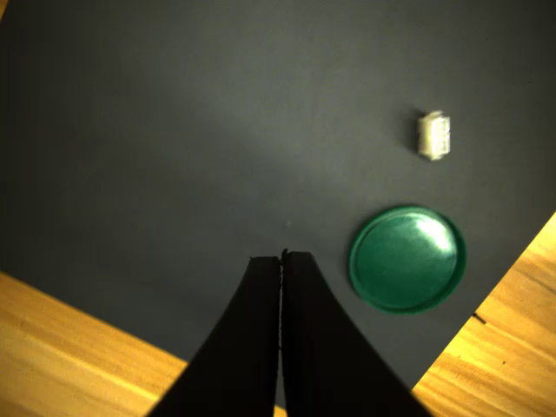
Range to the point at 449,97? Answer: 29.9 cm
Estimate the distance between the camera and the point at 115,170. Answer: 31.6 cm
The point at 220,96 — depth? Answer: 30.4 cm
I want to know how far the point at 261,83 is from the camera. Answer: 30.2 cm
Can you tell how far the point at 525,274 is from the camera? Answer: 34.0 cm
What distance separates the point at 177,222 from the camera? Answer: 32.4 cm
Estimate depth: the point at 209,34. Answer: 29.6 cm
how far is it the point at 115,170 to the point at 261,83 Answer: 10.2 cm
